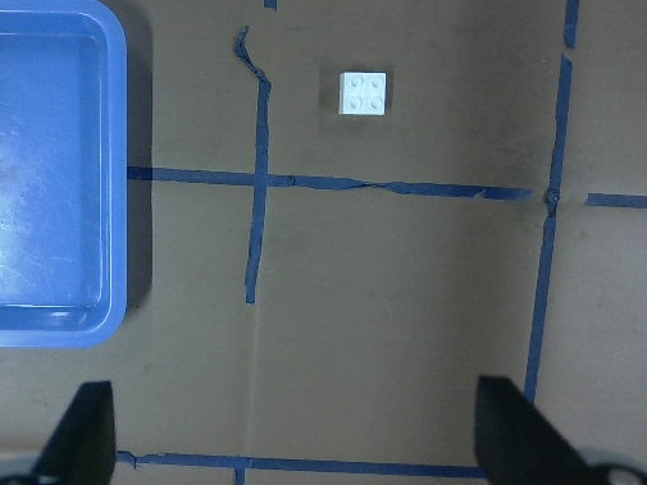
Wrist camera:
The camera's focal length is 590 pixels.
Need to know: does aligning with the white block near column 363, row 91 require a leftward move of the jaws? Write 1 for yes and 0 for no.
0
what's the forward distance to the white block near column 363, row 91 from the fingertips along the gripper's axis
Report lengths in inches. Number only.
11.9
